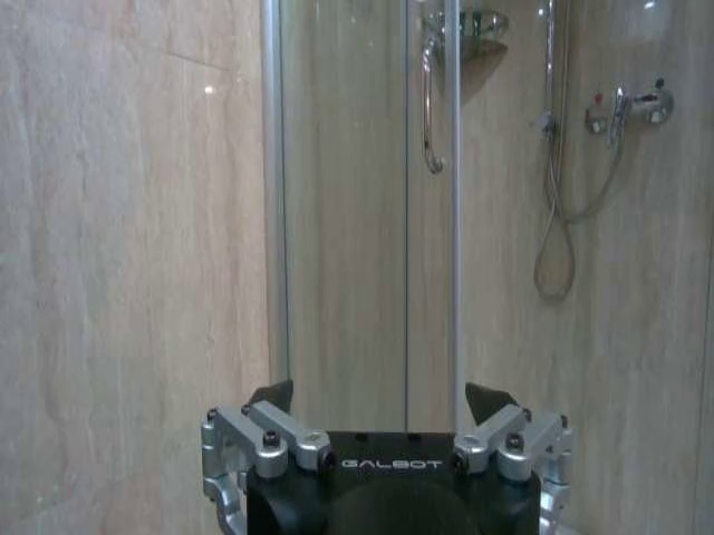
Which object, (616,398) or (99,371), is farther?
(616,398)

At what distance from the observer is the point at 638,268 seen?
108.6 cm

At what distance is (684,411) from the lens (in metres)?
1.014

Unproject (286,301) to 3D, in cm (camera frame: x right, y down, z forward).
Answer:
(-17.2, 4.9, 85.0)

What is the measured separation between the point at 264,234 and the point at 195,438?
362mm

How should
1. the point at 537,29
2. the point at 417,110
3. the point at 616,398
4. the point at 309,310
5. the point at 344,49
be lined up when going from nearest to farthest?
the point at 417,110 → the point at 344,49 → the point at 309,310 → the point at 616,398 → the point at 537,29

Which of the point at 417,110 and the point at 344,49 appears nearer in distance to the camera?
the point at 417,110

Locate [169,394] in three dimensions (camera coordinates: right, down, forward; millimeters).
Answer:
(-379, 180, 723)

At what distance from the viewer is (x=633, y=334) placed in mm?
1093

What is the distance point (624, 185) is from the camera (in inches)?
43.54

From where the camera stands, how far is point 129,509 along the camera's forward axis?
684mm

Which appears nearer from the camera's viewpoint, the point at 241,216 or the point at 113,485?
the point at 113,485

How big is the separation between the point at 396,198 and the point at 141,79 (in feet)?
1.643

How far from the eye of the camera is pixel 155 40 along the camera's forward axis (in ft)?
2.258

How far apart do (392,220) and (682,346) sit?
3.120ft

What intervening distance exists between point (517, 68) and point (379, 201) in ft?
3.131

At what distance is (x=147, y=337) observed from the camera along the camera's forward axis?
0.694 meters

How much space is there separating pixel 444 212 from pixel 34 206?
2.160 feet

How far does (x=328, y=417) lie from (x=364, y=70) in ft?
1.764

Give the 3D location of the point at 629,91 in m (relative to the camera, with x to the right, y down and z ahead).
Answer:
(0.814, -0.411, 1.093)

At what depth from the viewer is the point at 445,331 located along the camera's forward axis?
62.8 cm

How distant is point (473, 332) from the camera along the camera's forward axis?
1.406 m

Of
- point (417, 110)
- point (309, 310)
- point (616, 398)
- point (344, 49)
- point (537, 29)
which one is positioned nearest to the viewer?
point (417, 110)
